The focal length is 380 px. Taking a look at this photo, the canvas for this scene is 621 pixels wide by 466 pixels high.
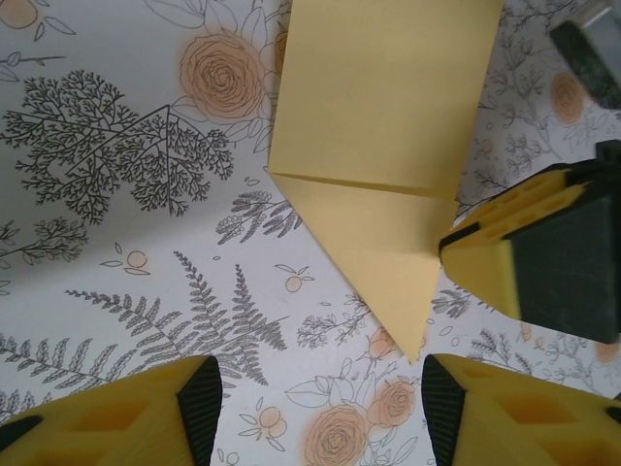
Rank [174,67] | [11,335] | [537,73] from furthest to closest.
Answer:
[537,73], [174,67], [11,335]

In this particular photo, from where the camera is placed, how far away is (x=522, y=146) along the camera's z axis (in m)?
0.264

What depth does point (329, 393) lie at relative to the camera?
20.1 centimetres

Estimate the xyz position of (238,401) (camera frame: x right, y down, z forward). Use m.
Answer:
(-0.036, 0.080, 0.180)

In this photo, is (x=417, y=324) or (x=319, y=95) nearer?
(x=319, y=95)

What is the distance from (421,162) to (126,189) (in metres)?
0.135

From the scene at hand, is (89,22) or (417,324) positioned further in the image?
(417,324)

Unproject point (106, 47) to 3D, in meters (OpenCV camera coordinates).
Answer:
(-0.085, -0.076, 0.153)

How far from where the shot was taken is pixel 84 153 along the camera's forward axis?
15.1 cm

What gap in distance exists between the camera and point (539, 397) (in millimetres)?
69

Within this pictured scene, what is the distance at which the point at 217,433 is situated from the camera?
17.6 centimetres

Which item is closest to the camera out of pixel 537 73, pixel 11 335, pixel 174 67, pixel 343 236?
pixel 11 335

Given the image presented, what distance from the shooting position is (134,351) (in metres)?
0.160

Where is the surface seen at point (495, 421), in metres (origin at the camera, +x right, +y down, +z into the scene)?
(0.029, 0.030, 0.060)

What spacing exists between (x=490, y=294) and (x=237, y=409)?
128mm

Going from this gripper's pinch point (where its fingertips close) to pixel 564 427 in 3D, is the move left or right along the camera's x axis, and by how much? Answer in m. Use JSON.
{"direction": "right", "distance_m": 0.037}

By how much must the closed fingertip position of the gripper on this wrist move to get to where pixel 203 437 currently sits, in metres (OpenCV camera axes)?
(-0.026, 0.010, -0.011)

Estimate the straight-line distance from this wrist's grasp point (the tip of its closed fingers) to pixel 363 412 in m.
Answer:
0.137

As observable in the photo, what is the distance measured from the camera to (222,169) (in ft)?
0.574

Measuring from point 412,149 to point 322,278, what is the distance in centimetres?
7.9

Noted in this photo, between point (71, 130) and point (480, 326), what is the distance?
0.253 metres

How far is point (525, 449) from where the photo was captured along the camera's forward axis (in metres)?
0.054

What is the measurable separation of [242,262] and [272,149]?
5.6 centimetres

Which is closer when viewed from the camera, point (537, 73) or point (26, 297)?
point (26, 297)

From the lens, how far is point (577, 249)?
13.8cm

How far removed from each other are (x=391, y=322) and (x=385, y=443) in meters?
0.073

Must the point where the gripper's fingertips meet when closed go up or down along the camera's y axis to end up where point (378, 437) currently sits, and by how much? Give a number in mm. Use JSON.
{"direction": "down", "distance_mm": 83}
